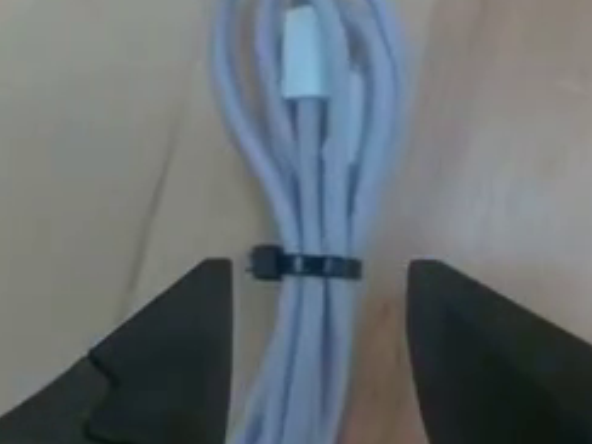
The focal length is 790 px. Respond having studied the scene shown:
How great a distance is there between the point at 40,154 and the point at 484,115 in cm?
8.7

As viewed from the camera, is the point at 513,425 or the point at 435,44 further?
the point at 435,44

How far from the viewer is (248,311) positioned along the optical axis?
15.3 centimetres

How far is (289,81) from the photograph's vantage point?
0.143 m

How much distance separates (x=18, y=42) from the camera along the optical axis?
0.494 ft

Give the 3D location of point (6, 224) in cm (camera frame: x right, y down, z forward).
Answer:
(-5.6, 0.0, 15.1)

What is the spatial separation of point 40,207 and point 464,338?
9.4cm

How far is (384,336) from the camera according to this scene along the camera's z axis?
155 millimetres

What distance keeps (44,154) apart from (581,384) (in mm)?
111

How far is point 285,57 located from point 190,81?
0.021m

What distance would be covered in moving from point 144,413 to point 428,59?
0.108 meters

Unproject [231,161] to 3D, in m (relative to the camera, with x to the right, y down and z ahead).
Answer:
(-0.013, -0.012, 0.153)

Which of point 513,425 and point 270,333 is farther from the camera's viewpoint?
point 270,333

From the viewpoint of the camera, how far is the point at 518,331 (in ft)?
0.278

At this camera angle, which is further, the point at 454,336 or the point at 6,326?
the point at 6,326

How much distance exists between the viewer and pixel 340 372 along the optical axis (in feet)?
0.468

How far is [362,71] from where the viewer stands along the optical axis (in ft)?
0.484

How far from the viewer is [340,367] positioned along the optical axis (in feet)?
0.467

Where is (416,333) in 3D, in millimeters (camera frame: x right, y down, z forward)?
(15, 14, 106)

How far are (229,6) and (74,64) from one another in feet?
0.107

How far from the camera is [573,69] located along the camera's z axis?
157 mm
